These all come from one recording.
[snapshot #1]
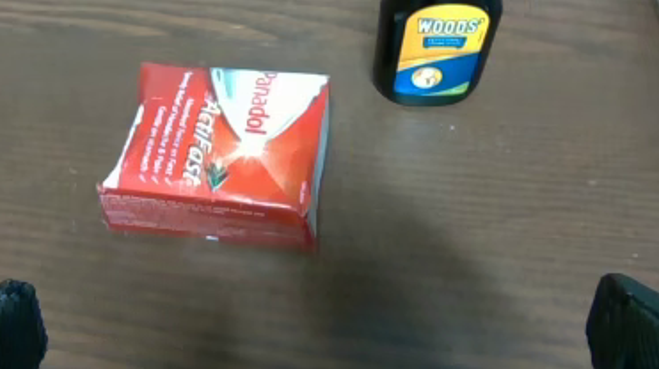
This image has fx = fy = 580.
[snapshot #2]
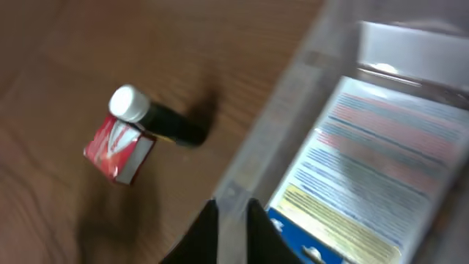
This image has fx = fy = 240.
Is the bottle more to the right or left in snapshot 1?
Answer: right
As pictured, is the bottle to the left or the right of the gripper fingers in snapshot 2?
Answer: left
